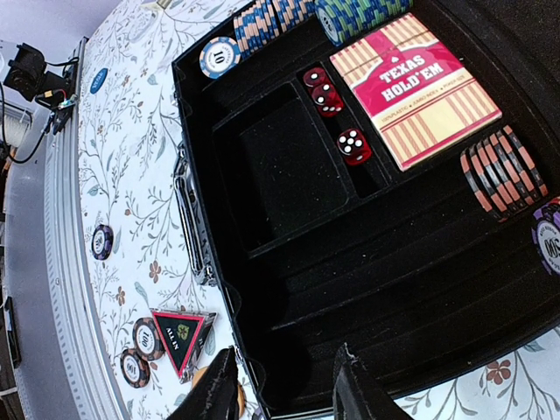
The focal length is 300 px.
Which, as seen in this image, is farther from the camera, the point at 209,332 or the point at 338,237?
the point at 209,332

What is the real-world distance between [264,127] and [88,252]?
26.6 centimetres

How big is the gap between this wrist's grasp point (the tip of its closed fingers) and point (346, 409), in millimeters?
28

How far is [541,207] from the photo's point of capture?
0.10 meters

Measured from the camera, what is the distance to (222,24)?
0.730ft

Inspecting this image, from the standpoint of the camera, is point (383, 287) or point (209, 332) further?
point (209, 332)

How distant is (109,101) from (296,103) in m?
0.31

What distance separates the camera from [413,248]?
5.76 inches

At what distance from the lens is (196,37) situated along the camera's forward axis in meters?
0.29

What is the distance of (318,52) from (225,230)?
0.15m

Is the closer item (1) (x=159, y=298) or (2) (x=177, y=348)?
(2) (x=177, y=348)

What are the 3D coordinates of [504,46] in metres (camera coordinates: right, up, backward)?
(0.117, 0.085, -0.110)

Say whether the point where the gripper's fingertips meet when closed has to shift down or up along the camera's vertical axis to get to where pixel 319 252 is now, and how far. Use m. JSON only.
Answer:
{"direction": "up", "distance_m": 0.027}

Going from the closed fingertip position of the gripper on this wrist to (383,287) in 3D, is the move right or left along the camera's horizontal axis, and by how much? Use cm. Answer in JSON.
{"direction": "right", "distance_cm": 4.8}

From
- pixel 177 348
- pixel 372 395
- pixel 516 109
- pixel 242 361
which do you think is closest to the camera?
pixel 372 395

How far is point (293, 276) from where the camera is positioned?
17.5 cm

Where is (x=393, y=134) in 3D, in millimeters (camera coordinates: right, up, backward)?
(59, 39, -146)

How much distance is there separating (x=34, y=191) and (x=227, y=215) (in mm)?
558

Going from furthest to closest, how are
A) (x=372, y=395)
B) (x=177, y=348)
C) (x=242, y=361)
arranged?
(x=177, y=348), (x=242, y=361), (x=372, y=395)

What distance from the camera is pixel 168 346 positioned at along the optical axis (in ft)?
0.68

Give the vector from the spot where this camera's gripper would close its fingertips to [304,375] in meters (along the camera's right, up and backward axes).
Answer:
(0.012, -0.044, -0.059)

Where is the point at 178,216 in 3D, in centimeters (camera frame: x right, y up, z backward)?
(-8.6, -0.7, -24.1)

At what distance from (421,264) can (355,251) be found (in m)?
0.04

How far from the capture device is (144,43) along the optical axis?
1.165 feet

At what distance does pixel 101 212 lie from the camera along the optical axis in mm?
308

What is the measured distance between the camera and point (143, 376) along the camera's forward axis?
222 millimetres

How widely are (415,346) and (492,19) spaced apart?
184 millimetres
